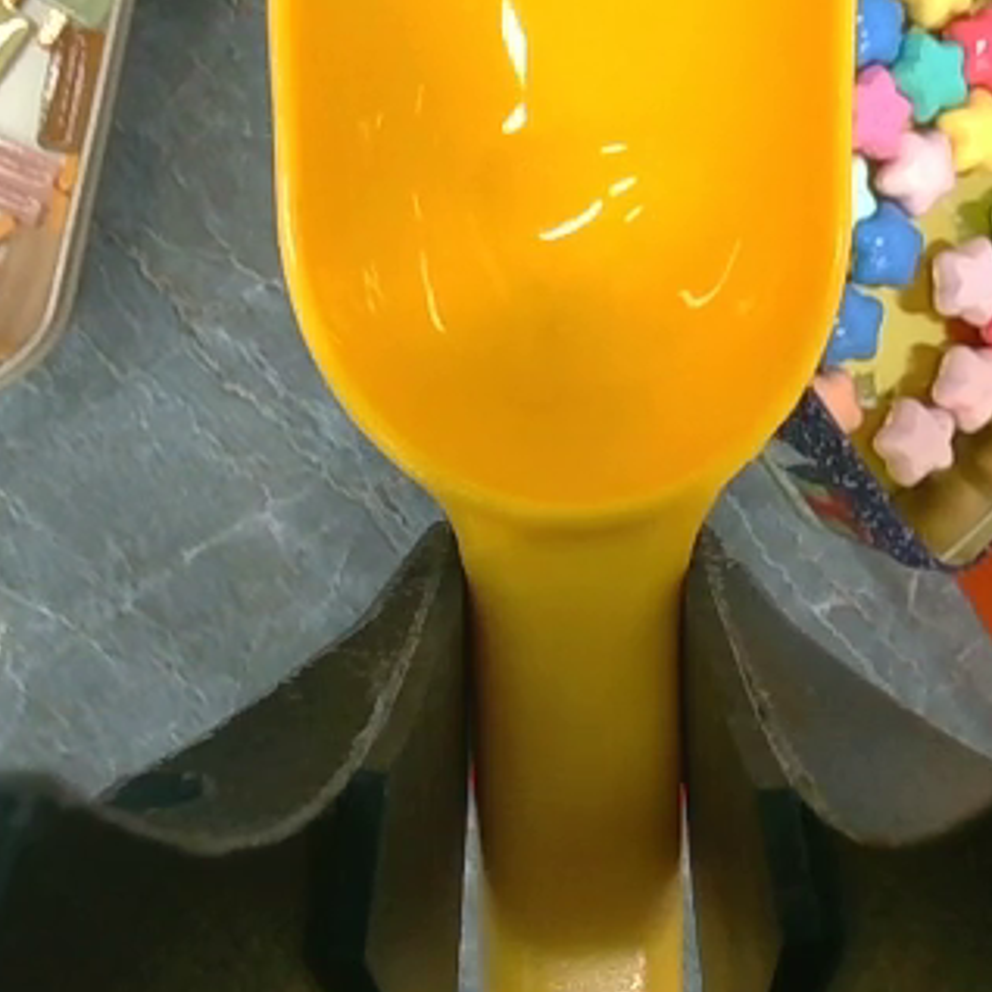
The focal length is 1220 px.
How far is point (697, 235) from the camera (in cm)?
13.0
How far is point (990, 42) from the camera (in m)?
0.331
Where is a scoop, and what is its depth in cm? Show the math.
Location: (541, 73)
Edge pixels: (329, 383), (806, 383)
Span in the image = 806 - 329 = 477 px
Real span: about 4.9 cm
Distance from the camera = focal length * real span / span in the image = 1220 * 4.9 / 477 = 12.5 cm
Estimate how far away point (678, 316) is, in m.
0.128
